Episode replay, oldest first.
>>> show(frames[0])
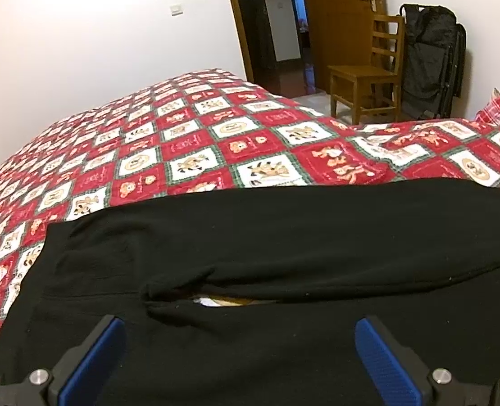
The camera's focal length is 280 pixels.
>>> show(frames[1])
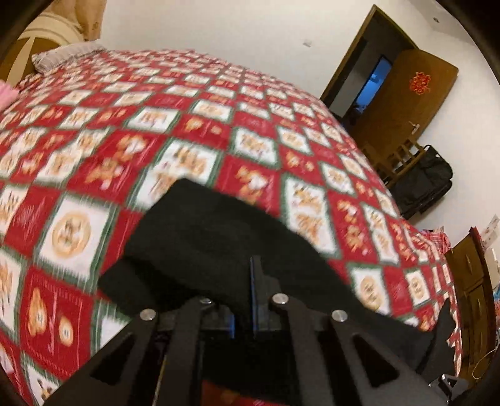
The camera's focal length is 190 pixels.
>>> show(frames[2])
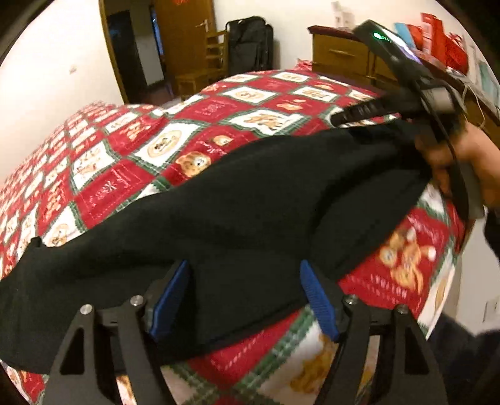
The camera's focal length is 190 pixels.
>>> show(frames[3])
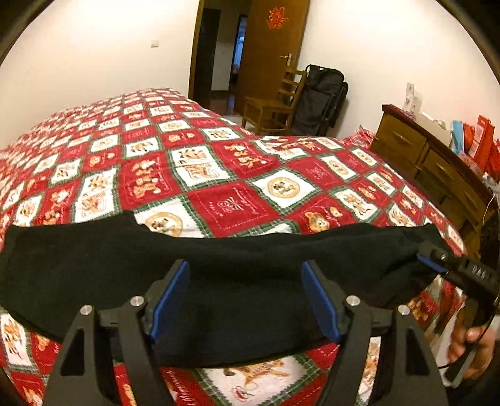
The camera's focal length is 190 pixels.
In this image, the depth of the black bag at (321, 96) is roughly 139 cm.
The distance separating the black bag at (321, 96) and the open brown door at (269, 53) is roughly 97 cm.
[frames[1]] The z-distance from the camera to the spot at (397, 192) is 142 cm.
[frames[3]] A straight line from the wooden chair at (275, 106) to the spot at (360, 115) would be 80 cm long.
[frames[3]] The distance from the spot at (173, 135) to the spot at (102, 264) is 36 cm.
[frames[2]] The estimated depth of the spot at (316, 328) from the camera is 10 cm.
